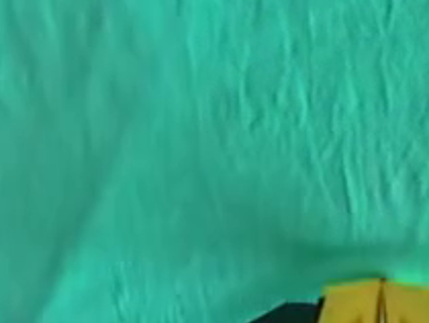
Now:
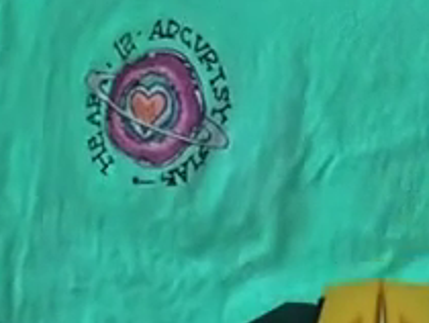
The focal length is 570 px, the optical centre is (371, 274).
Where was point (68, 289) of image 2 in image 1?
out of view
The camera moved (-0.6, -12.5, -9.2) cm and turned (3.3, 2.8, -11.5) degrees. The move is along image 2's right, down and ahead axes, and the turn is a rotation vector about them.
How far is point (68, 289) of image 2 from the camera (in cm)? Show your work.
Same point in image 1: out of view, so can't triangulate
Estimated depth ≈ 29.1 cm
